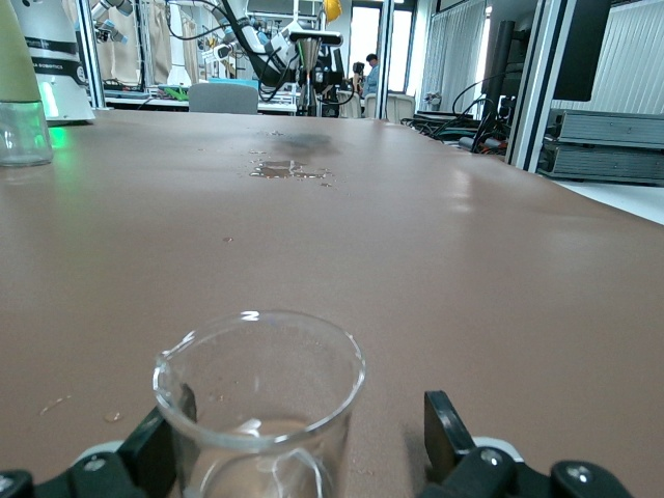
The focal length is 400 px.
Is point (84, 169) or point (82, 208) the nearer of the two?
point (82, 208)

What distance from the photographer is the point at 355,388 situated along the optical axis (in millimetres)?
173

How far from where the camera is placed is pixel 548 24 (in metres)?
0.59

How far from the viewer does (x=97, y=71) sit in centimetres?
156.6

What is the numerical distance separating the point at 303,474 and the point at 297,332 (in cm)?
8.0

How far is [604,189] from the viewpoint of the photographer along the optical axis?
691mm

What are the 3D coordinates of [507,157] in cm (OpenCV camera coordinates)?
(29.9, -16.2, 69.0)

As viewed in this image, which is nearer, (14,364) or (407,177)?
(14,364)

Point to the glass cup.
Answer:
(259, 399)

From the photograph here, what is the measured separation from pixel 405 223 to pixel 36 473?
33.8 centimetres

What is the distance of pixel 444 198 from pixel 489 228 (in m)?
0.12

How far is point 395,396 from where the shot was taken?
0.18m

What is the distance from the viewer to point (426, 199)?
1.646 ft

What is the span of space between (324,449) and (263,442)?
2.4cm

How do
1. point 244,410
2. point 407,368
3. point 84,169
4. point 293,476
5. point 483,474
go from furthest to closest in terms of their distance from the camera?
point 84,169
point 407,368
point 244,410
point 293,476
point 483,474

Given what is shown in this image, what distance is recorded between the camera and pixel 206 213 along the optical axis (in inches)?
16.03

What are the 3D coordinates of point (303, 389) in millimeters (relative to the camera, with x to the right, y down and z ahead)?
(-14, 62, 178)

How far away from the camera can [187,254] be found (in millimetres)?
307
